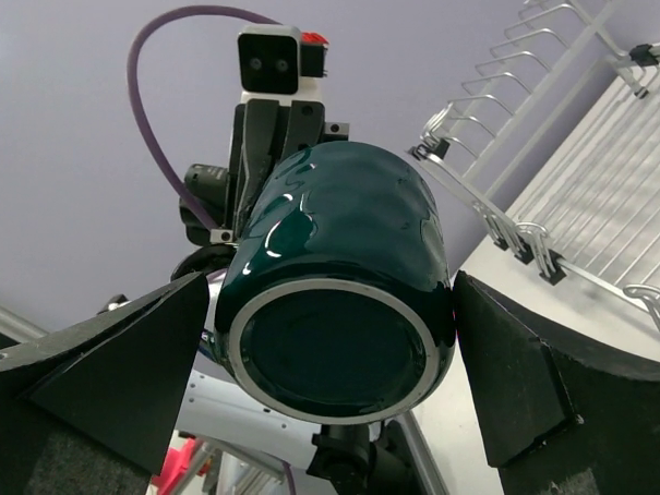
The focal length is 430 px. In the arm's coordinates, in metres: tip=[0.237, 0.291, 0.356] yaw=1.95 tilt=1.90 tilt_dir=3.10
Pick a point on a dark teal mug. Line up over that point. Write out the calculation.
Dark teal mug: at (336, 331)
Where the gripper would land: below the picture
Offset right in the picture ≈ -0.003 m
Offset up in the picture ≈ -0.020 m, ignoring height (the point only appears above the landing spot because of the viewpoint)
Picture right, in the arm's axes = (cos(yaw), sin(yaw)) = (cos(1.95), sin(1.95)) = (-0.370, 0.929)
Picture up, in the arm's axes = (-sin(yaw), cos(yaw)) = (-0.929, -0.370)
Move = offset right · picture right + offset up · picture up = -0.003 · (-0.370, 0.929) + (-0.020) · (-0.929, -0.370) = (0.020, 0.005) m
New position = tip + move = (0.237, 0.291) + (0.020, 0.005) = (0.257, 0.296) m
Length of the move = √(0.020² + 0.005²) = 0.021 m
Lined up before moving (within 0.02 m)? 0.021 ≥ 0.02, so no
